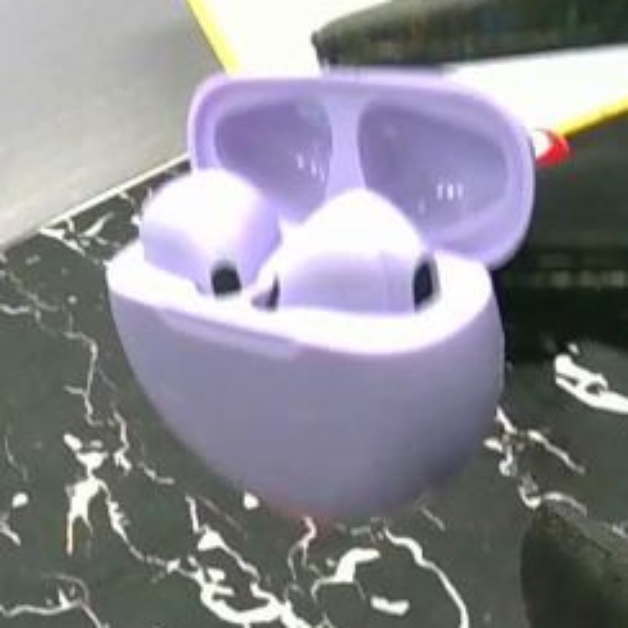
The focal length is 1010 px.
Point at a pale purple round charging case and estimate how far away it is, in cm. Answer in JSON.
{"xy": [335, 413], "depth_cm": 10.4}
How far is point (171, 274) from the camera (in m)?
0.12
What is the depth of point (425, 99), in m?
0.11
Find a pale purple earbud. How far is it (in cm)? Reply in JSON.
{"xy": [209, 227], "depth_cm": 11.2}
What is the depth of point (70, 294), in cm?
48.3
